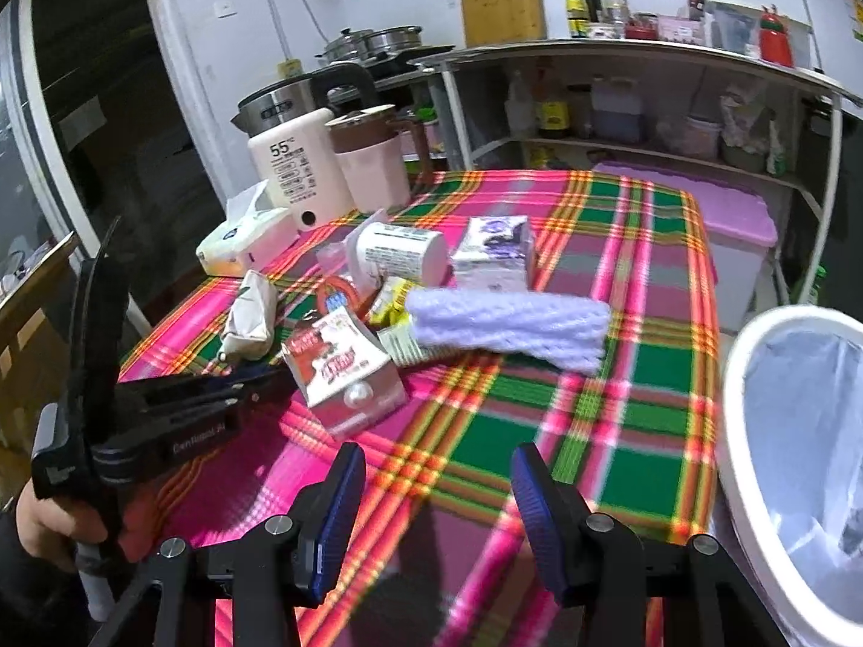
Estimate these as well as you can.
Query: From where the camera stands, is the white bottle at (520, 107) or the small carton at (348, 380) closer? Reply in plain English.
Result: That's the small carton.
Query: I'm curious how wide the small carton at (348, 380) is. Roughly is fine. Reply in plain English.
Result: About 0.05 m.
